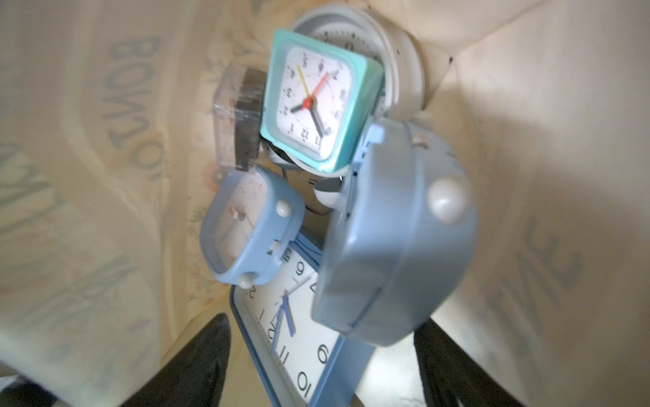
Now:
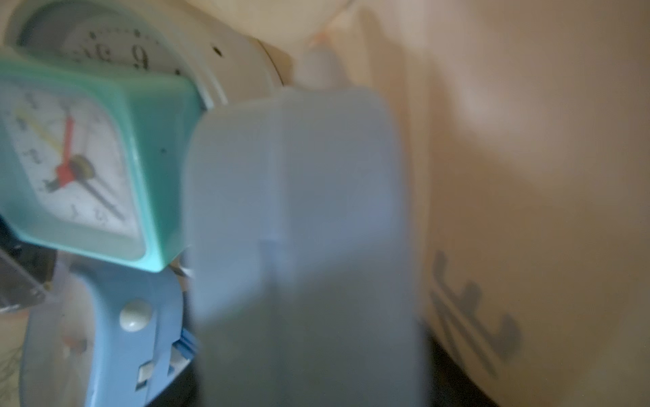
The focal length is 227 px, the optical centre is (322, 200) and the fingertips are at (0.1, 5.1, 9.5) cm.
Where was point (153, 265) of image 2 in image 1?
[328, 167]
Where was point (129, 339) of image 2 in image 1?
[276, 220]
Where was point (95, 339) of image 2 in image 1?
[260, 211]
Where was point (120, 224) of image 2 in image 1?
[314, 142]
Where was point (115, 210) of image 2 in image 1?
[320, 130]
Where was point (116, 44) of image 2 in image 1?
[337, 40]
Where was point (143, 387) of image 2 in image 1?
[269, 254]
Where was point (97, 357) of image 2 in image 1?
[259, 222]
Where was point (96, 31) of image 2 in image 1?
[329, 31]
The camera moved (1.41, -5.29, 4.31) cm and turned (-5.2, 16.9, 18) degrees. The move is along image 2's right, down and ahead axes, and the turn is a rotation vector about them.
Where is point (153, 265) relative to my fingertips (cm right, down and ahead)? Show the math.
In image 1: (328, 167)
Lens distortion: small, but non-square pixels can throw off triangulation
Estimated depth ≈ 9.0 cm
Right of the camera ≈ -6.7 cm
Down from the camera ≈ 2.4 cm
From the fingertips = (right, down, depth) - fingertips = (-6.7, 2.4, 9.0) - (0.1, 5.1, 9.5) = (-6.8, -2.7, -0.5) cm
Between the fingers? no
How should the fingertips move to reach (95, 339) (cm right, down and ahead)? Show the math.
In image 1: (260, 211)
Lens distortion: small, but non-square pixels can throw off triangulation
Estimated depth ≈ 13.4 cm
Right of the camera ≈ -13.4 cm
Down from the camera ≈ 7.7 cm
From the fingertips = (right, down, depth) - fingertips = (-13.4, 7.7, 13.4) - (0.1, 5.1, 9.5) = (-13.5, 2.6, 3.9) cm
Between the fingers? no
